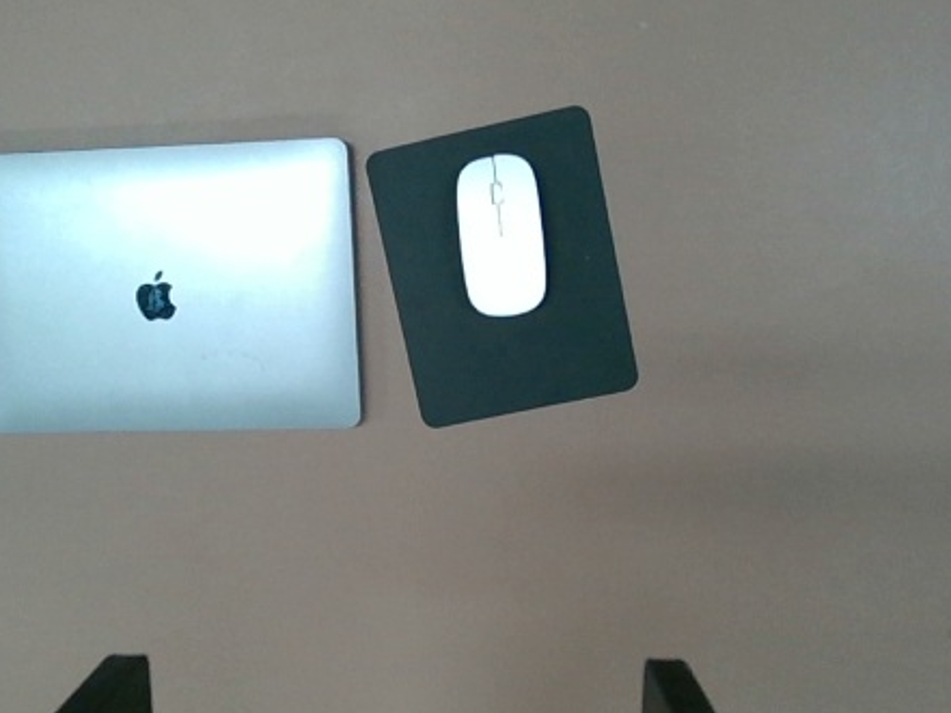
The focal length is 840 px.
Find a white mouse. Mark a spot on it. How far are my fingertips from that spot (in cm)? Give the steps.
Where the fingertips would meet: at (396, 701), depth ≈ 16.4 cm
White mouse: at (497, 188), depth ≈ 58.0 cm
Forward = object depth - fingertip depth = 58.0 - 16.4 = 41.6 cm
Right of the fingertips ≈ 4.4 cm
Down from the fingertips ≈ -19.9 cm
Distance = sqrt(forward^2 + right^2 + down^2) = sqrt(41.6^2 + 4.4^2 + (-19.9)^2) = 46.3 cm
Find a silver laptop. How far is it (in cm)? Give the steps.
Position in the image: (156, 289)
Opposite edges: (148, 149), (161, 429)
Size in pixels = sqrt((161 - 148)^2 + (429 - 149)^2) = 280 px
Physical size ≈ 20.9 cm
Distance from the camera = focal length * physical size / size in pixels = 840 * 20.9 / 280 = 62.7 cm
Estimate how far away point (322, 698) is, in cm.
67.8
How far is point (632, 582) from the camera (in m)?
0.646
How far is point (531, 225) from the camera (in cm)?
58.2
